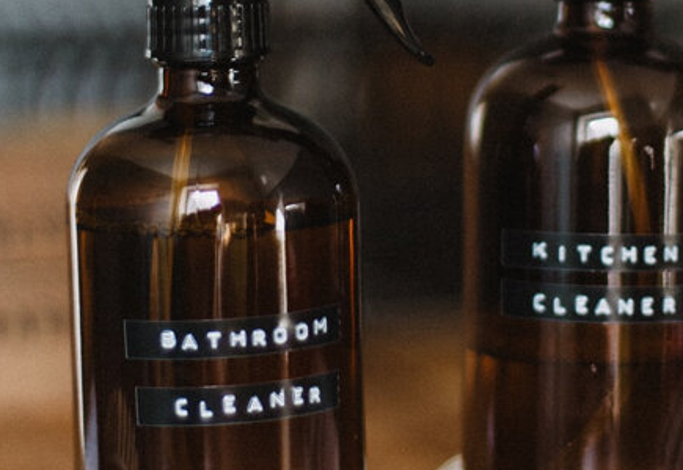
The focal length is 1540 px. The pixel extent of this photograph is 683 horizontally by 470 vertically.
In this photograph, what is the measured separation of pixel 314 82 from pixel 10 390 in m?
0.25

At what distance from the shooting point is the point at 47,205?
2.47 feet

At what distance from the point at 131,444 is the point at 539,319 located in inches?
4.9

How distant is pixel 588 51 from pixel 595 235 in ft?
0.18

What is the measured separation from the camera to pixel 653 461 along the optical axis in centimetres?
44

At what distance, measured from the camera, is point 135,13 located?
1.00 meters

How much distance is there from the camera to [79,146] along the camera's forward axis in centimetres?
77

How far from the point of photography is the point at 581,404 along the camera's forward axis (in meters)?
0.44

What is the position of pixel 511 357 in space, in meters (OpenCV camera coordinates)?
(0.05, 0.04, 0.45)

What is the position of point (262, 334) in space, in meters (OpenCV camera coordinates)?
(-0.02, 0.03, 0.39)

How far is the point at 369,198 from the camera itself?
849 mm

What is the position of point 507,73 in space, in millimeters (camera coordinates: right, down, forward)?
(49, -47, 450)

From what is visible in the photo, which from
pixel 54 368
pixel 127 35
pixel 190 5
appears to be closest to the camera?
pixel 190 5

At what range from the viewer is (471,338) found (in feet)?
1.54

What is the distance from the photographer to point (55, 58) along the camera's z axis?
3.08 ft

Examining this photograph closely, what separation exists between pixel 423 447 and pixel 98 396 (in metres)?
0.29

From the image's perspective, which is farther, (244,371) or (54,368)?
(54,368)

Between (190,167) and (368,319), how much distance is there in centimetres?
51

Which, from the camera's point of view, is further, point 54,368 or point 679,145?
point 54,368

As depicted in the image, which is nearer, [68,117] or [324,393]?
[324,393]

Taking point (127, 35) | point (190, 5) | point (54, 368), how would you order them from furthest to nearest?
1. point (127, 35)
2. point (54, 368)
3. point (190, 5)

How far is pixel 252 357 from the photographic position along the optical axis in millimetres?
394

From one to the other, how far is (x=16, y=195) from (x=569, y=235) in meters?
0.38
